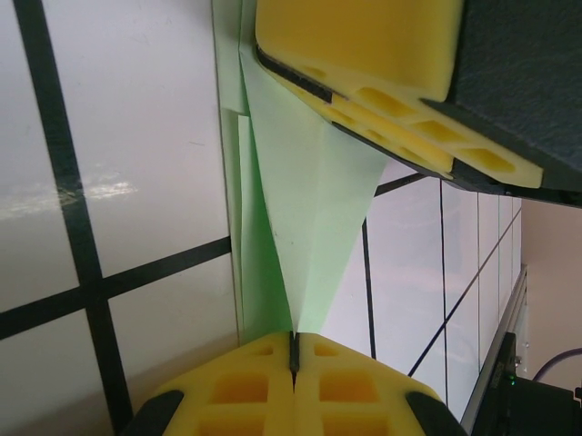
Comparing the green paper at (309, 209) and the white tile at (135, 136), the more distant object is the green paper.
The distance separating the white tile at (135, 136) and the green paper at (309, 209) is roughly 6 cm.
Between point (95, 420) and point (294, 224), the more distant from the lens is point (294, 224).
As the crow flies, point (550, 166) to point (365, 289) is 9 cm.
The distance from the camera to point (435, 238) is 21 cm.
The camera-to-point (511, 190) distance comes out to 10 cm.
